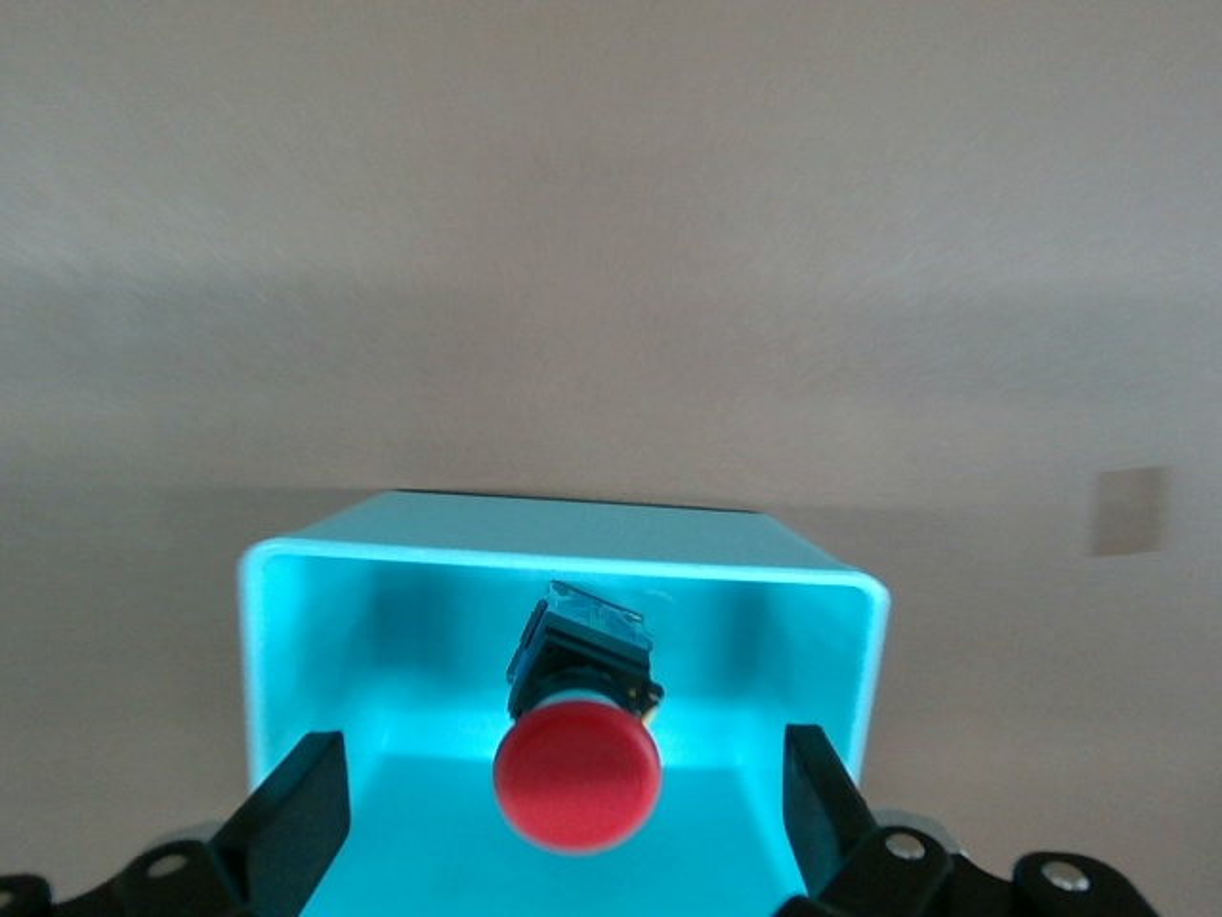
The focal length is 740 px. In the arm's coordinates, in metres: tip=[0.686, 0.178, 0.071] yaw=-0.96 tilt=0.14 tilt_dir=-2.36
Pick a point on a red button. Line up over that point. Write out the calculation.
Red button: pixel (579, 768)
Spot straight below the gripper: (570, 746)
Offset right in the image ≈ 0.003 m
Offset up in the image ≈ 0.011 m (measured in the arm's xy plane; from this camera angle, the point appears below the landing spot)
Image right, in the arm's axes = (cos(yaw), sin(yaw)) = (cos(-0.96), sin(-0.96)) = (0.574, -0.819)
Image up, in the arm's axes = (-sin(yaw), cos(yaw)) = (0.819, 0.574)
Move = offset right × image right + offset up × image up = 0.003 × (0.574, -0.819) + 0.011 × (0.819, 0.574) = (0.011, 0.004) m
Goal = tip + move = (0.686, 0.178) + (0.011, 0.004) = (0.697, 0.182) m
Length of the move = √(0.011² + 0.004²) = 0.012 m
Already lined up (within 0.02 m)? 0.012 < 0.02, so yes
